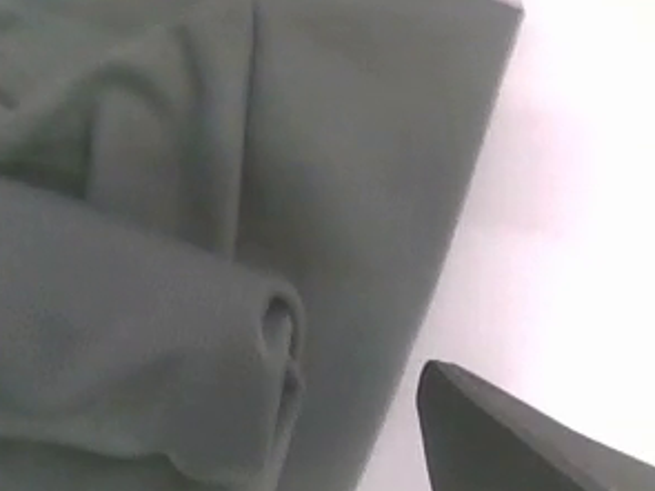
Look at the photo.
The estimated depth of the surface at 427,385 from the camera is 0.154 m.
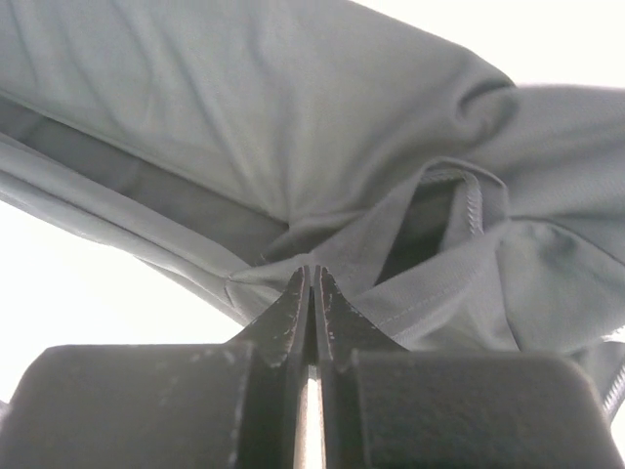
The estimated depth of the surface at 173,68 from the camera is 0.218 m.
